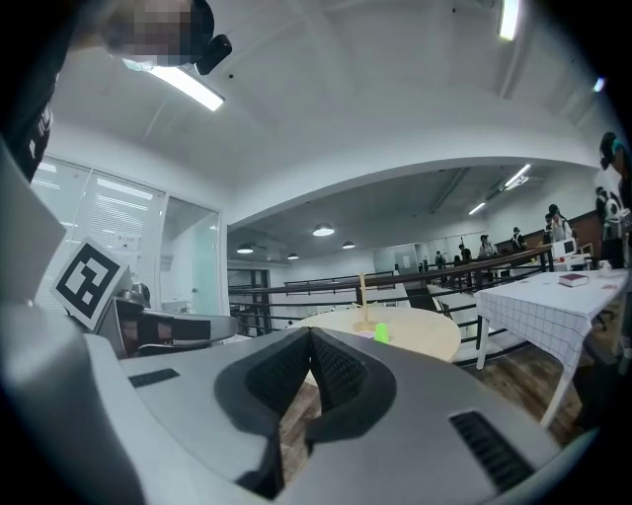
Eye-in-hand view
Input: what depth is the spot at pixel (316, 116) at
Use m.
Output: 1.88 m
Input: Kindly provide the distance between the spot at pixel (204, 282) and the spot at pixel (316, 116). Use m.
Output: 3.34 m
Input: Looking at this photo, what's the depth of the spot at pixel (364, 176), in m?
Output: 1.57 m
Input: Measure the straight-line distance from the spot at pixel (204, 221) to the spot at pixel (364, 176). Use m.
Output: 2.68 m
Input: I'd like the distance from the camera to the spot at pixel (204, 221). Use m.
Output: 2.32 m
